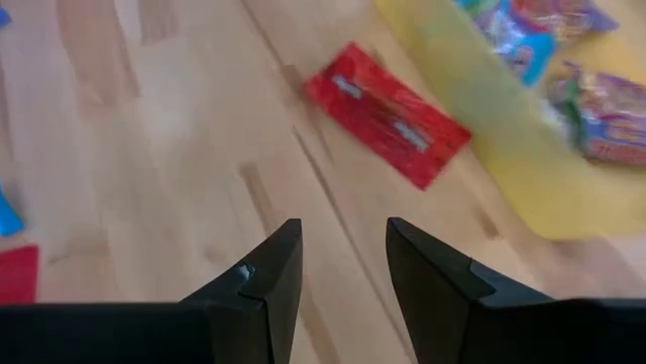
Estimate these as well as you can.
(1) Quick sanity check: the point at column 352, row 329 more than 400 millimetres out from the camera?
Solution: no
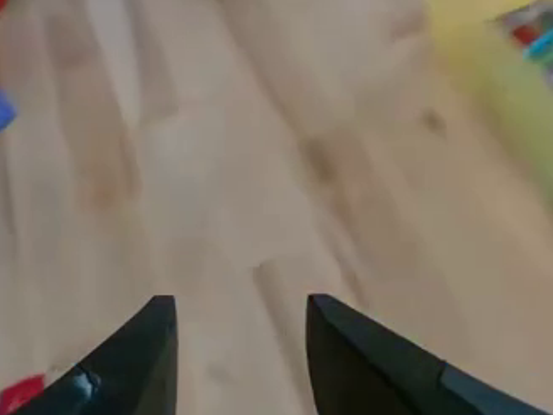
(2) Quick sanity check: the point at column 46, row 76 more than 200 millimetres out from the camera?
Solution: yes
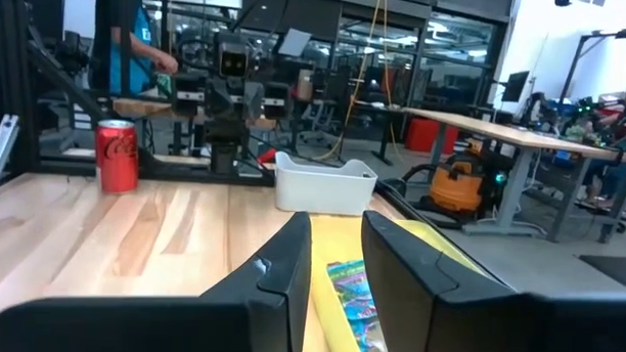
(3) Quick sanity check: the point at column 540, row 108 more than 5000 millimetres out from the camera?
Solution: no
